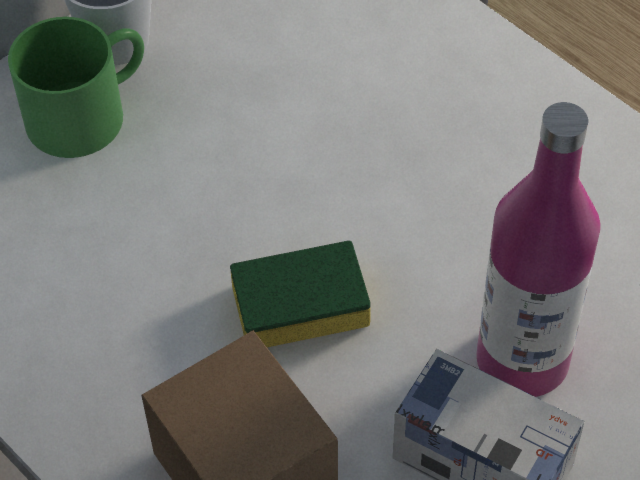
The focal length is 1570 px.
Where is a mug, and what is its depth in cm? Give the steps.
Pixel: (66, 67)
Edge pixels: (55, 155), (83, 19)
Apparent span = sqrt((83 - 55)**2 + (155 - 19)**2) = 139 px
Physical span ~ 12.3 cm
Depth = focal length * physical span / apparent span = 1570 * 12.3 / 139 = 138.9 cm
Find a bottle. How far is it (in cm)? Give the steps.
Pixel: (540, 262)
Edge pixels: (492, 236), (593, 258)
Apparent span = sqrt((593 - 492)**2 + (258 - 236)**2) = 103 px
Physical span ~ 7.3 cm
Depth = focal length * physical span / apparent span = 1570 * 7.3 / 103 = 111.3 cm
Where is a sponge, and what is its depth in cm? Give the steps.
Pixel: (301, 294)
Edge pixels: (237, 307), (364, 282)
Apparent span = sqrt((364 - 237)**2 + (307 - 282)**2) = 129 px
Physical span ~ 10.6 cm
Depth = focal length * physical span / apparent span = 1570 * 10.6 / 129 = 129.0 cm
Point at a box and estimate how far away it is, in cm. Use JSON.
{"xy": [481, 427], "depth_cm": 115.4}
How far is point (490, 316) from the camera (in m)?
1.194
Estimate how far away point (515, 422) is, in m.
1.156
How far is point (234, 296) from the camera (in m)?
1.308
